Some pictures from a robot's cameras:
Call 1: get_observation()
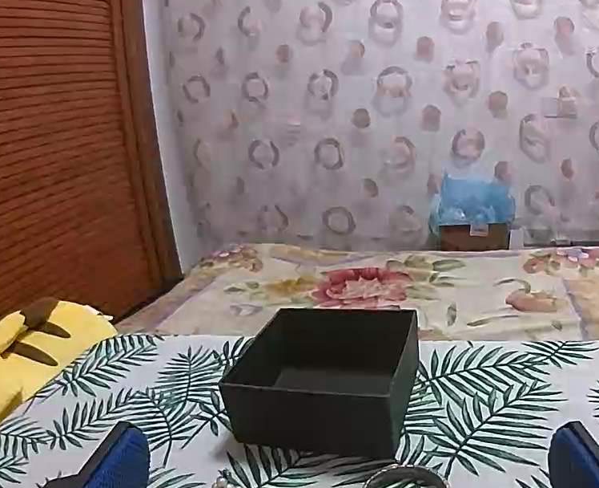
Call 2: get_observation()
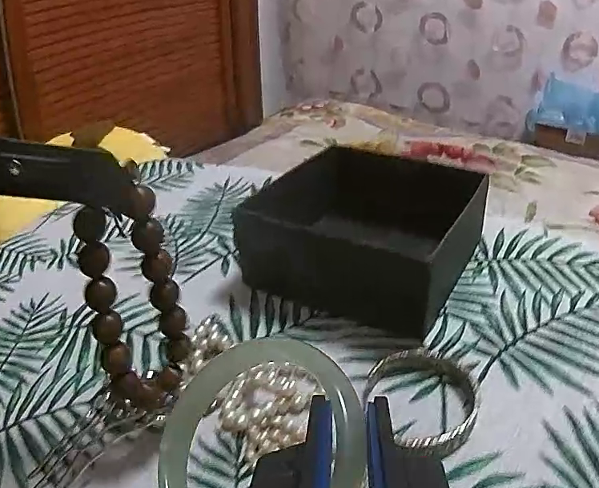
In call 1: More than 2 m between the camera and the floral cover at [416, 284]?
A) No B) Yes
A
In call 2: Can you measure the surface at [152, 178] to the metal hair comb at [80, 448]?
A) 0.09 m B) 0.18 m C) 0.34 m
C
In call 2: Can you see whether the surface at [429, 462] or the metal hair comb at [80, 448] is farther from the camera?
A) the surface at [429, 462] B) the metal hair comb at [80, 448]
B
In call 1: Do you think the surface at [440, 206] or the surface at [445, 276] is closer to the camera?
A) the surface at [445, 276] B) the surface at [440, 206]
A
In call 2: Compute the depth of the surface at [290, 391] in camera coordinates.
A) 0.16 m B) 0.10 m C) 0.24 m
C
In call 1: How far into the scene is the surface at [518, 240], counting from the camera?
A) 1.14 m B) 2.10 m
B
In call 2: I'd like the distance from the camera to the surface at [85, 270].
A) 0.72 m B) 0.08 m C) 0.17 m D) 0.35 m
C
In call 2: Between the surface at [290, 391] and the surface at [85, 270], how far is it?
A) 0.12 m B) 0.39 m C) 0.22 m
A
